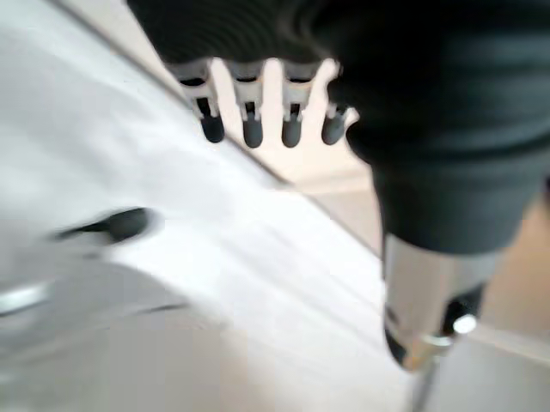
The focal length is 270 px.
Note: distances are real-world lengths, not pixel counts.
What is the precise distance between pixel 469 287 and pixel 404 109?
80 millimetres

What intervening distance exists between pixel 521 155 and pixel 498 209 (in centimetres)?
1.9

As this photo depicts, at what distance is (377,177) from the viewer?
10.0 cm

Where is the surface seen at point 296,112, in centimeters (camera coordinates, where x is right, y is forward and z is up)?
(1.1, 18.1, 7.4)

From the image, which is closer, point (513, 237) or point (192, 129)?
point (513, 237)

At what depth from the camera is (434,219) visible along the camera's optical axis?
0.312ft

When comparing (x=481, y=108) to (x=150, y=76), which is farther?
(x=150, y=76)

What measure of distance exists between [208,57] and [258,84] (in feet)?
0.16

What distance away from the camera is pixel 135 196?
58.1 cm

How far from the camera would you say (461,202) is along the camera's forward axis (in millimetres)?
87

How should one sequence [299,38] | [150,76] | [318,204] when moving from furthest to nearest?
[318,204]
[150,76]
[299,38]

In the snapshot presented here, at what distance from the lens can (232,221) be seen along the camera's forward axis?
714 millimetres

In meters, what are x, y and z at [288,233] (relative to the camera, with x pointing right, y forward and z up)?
(0.023, 0.835, -0.039)

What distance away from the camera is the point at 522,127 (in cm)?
7.3

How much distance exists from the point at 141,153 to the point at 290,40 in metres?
0.59

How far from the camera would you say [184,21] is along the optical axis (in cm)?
9.7

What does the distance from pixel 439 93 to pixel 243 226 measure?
680 mm

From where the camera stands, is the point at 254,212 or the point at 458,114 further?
the point at 254,212

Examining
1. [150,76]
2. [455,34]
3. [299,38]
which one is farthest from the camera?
[150,76]

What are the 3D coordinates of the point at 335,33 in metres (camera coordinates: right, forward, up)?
(0.017, 0.082, 0.057)

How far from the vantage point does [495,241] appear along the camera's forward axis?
0.314ft

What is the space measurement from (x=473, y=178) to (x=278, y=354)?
804 millimetres

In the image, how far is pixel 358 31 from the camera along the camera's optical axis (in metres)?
0.08
